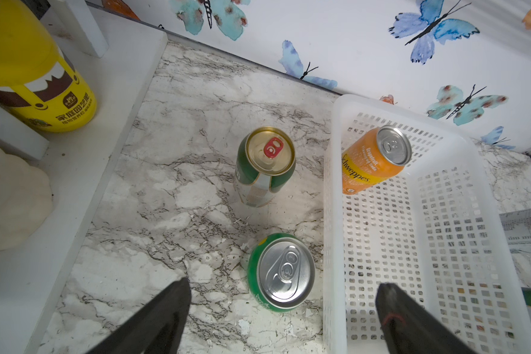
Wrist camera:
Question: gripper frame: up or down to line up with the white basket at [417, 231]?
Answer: Down.

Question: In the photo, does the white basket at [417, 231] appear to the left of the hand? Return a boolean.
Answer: False

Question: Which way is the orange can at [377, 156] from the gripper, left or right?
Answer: Right.

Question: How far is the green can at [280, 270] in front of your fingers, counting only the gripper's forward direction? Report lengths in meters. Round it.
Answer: ~0.06 metres.

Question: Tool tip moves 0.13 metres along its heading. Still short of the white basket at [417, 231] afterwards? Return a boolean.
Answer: True

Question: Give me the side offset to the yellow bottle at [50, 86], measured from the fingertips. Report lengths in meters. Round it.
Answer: 0.23 metres left.

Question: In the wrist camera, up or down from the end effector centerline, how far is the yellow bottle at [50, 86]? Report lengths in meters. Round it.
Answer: 0.07 metres up.

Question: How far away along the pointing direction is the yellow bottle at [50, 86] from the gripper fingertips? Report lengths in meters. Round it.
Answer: ~0.16 metres.

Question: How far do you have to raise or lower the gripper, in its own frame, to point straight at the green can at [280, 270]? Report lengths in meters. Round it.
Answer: 0.06 metres down.

